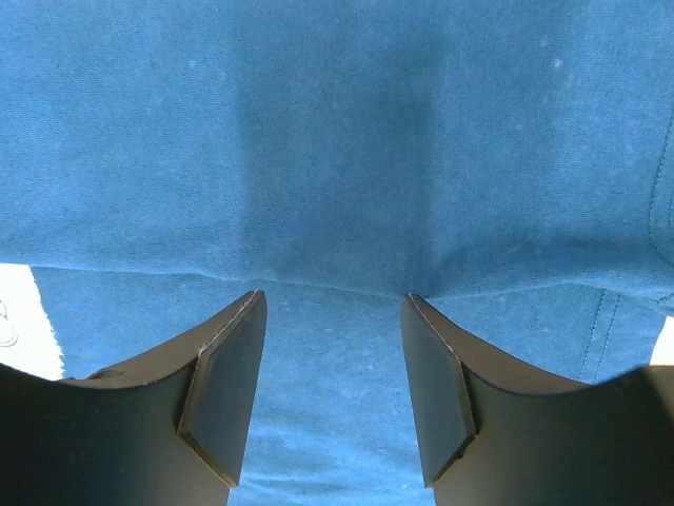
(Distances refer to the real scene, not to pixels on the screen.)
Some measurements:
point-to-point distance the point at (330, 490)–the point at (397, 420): 61 mm
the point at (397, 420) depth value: 193 mm
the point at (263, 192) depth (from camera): 160 mm
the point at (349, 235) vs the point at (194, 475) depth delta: 84 mm
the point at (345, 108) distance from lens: 145 mm
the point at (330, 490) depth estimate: 215 mm
